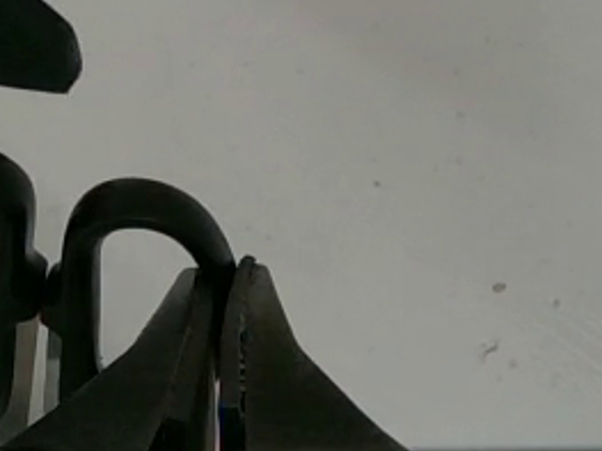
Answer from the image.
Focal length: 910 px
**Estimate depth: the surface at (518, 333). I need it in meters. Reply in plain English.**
The depth of the surface at (518, 333) is 0.397 m.

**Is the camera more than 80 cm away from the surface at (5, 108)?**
nope

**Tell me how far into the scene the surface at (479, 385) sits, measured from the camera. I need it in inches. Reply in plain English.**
The distance from the camera to the surface at (479, 385) is 15.7 in.

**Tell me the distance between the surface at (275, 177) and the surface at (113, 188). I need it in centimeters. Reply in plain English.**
The estimated distance from the surface at (113, 188) to the surface at (275, 177) is 29.3 cm.

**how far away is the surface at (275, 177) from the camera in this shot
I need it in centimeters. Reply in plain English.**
Looking through the camera, the surface at (275, 177) is about 42.9 cm away.

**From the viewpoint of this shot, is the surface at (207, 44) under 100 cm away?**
yep

